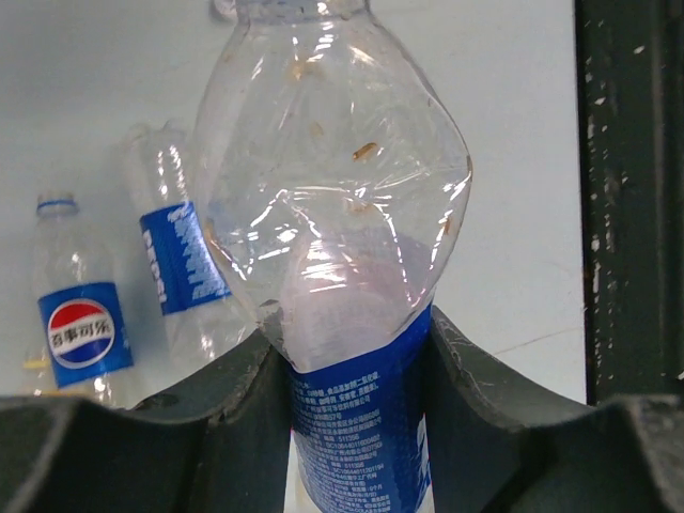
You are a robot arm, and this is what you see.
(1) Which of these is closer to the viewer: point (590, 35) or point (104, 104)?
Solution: point (590, 35)
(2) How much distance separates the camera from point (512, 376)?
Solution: about 8.5 centimeters
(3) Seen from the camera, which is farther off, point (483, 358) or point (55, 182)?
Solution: point (55, 182)
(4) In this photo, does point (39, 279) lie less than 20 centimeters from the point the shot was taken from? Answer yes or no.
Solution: no
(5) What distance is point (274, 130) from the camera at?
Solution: about 9.5 centimeters
